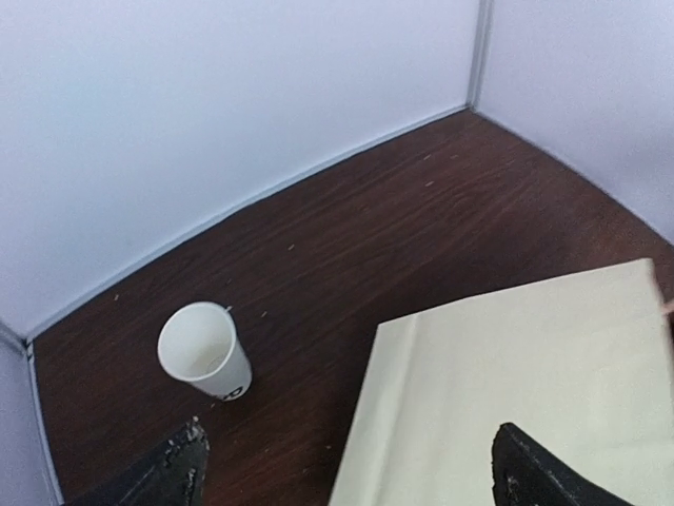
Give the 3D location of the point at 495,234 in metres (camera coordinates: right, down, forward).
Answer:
(0.247, -0.048, 0.550)

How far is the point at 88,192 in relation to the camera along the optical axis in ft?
1.42

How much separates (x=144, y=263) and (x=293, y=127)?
1.173 ft

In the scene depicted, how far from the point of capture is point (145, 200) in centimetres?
50.9

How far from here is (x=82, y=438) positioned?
1.171 feet

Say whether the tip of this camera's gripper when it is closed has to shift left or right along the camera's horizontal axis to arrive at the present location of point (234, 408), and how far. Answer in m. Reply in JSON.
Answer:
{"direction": "left", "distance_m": 0.138}

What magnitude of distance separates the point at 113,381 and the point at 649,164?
3.442 ft

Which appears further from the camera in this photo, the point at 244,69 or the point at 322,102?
the point at 322,102

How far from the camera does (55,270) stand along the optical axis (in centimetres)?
45.7

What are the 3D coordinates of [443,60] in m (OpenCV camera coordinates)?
(0.229, -0.474, 0.716)

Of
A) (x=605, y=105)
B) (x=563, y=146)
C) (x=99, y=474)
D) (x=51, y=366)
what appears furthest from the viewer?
(x=563, y=146)

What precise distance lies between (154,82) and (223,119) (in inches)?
5.26

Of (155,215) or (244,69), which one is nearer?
(244,69)

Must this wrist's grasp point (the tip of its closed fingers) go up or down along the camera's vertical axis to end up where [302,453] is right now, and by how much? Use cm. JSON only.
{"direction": "down", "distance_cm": 16.2}

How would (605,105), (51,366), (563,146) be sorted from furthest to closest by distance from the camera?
(563,146) → (605,105) → (51,366)

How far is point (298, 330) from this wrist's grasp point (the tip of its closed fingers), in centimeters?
37.5

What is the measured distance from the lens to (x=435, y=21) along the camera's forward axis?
0.62m

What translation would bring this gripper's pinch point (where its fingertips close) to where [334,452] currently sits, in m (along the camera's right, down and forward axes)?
(-0.014, 0.159, 0.267)

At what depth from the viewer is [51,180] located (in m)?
0.38

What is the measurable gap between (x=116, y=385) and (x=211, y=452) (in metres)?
0.18

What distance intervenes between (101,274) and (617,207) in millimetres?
1015

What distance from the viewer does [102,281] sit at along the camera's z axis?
524 mm

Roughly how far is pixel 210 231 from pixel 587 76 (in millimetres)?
826

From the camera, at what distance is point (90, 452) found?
0.34 meters

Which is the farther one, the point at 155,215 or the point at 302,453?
the point at 155,215

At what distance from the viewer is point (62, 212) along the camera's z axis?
1.375 feet

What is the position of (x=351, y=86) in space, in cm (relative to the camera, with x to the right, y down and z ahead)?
(1.0, -33.8, 62.1)
